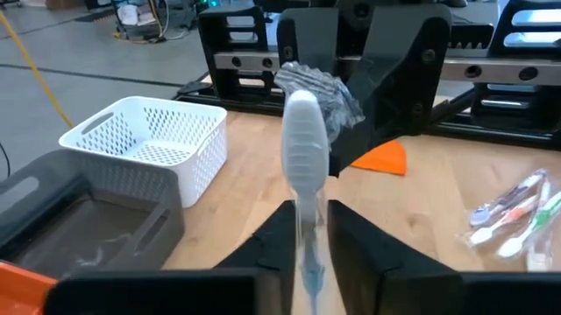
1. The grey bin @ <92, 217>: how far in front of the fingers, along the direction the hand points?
23.2 cm
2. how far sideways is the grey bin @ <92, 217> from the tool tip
26.7 cm to the left
